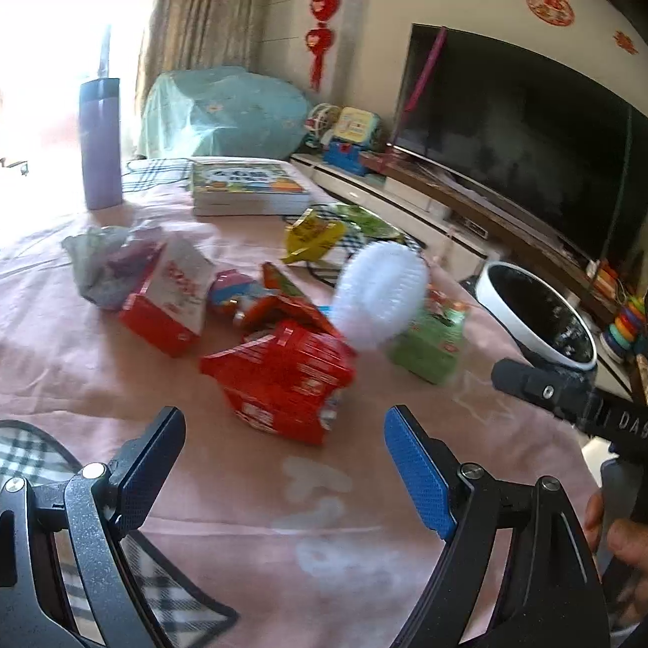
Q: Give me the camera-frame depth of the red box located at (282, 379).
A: 154 mm
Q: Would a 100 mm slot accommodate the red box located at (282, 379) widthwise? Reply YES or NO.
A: YES
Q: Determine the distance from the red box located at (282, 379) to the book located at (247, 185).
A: 328 mm
